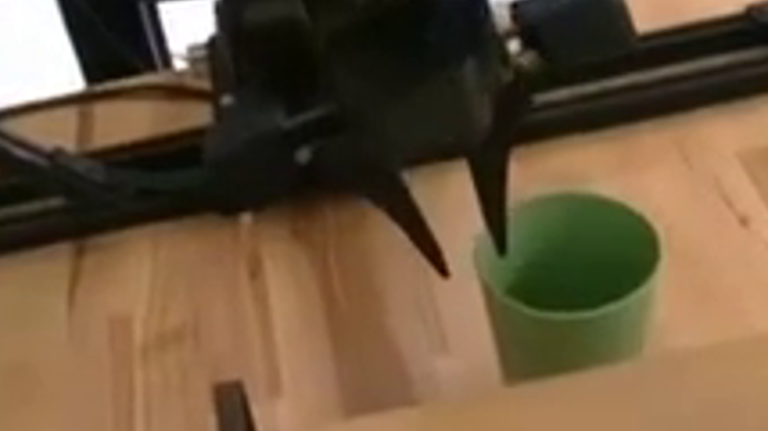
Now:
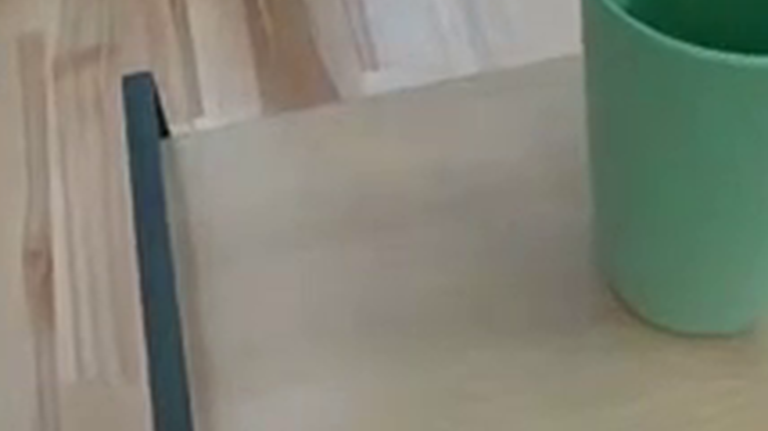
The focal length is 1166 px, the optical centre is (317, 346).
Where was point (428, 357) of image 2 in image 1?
out of view
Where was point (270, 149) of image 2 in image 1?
out of view
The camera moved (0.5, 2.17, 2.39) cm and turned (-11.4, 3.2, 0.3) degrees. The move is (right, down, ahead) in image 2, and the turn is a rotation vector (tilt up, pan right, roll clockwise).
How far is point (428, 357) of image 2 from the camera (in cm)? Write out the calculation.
Match in image 1: out of view, so can't triangulate
Depth by eye ≈ 37.4 cm
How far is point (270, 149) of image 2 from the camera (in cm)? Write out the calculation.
Match in image 1: out of view, so can't triangulate
Depth by eye ≈ 43.1 cm
